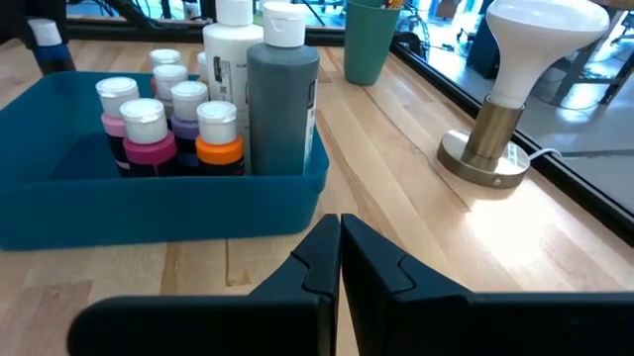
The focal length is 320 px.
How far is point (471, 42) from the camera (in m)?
3.991
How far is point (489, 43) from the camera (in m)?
3.394
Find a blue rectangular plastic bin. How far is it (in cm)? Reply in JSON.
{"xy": [71, 207], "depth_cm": 20.8}
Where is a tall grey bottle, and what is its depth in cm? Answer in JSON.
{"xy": [282, 62], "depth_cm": 20.3}
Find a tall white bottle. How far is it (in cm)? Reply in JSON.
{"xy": [232, 35], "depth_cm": 23.3}
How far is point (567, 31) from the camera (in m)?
0.251
